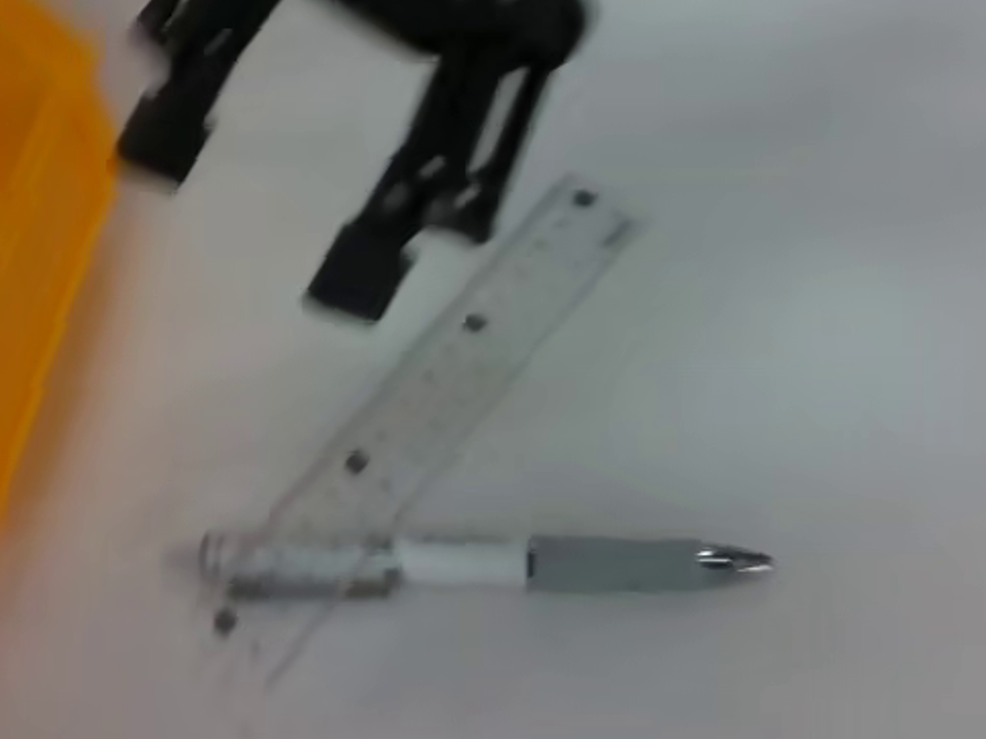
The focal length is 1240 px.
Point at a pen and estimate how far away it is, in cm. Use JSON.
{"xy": [258, 566], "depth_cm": 31.6}
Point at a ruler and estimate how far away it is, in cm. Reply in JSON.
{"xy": [407, 433], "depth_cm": 32.9}
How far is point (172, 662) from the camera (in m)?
0.316
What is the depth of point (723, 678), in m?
0.287
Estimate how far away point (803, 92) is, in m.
0.361
